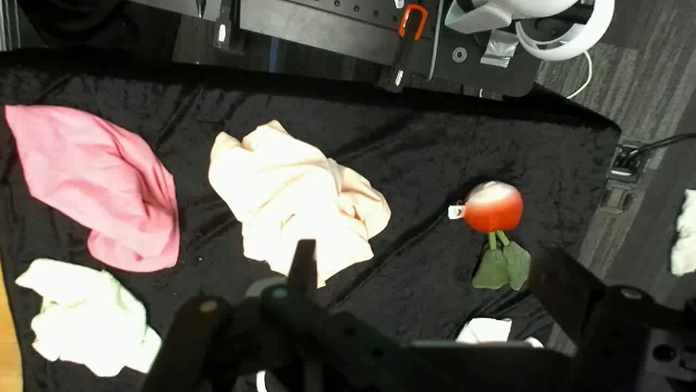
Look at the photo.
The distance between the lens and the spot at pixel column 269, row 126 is 22in.
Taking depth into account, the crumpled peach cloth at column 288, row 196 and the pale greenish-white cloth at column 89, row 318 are 15in apart.
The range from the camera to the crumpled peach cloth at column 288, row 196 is 21in.
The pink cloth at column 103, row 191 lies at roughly 20in from the camera.
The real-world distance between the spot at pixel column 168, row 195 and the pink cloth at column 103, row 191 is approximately 3in.
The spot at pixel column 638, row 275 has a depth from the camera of 69in.
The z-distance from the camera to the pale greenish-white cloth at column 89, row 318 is 24in.
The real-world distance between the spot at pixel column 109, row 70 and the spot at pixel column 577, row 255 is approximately 30in.
